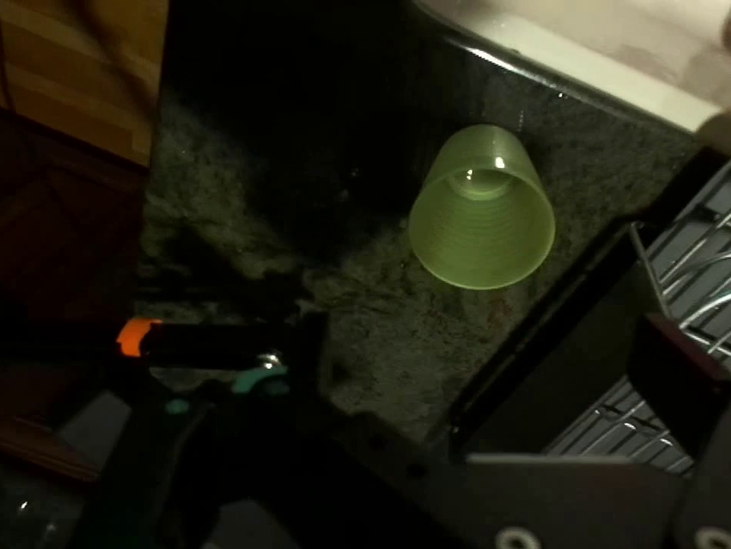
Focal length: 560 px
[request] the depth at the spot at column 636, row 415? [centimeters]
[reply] 41.2 centimeters
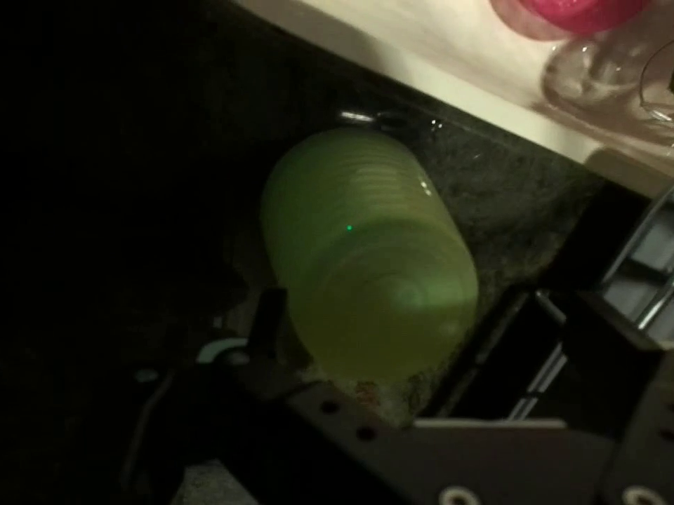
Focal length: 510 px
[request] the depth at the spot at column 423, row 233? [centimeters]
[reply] 14.8 centimeters
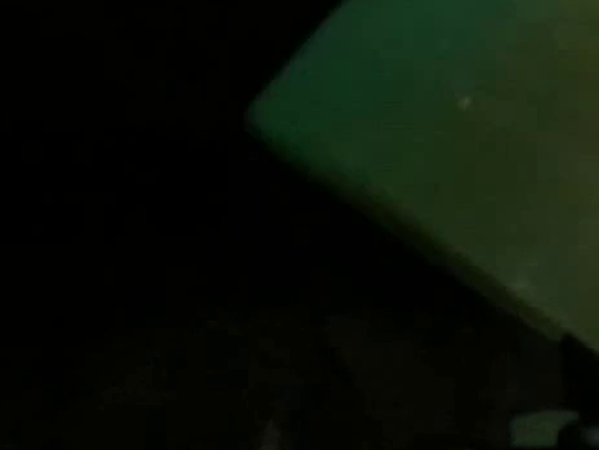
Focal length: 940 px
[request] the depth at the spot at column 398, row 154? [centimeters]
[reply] 16.3 centimeters
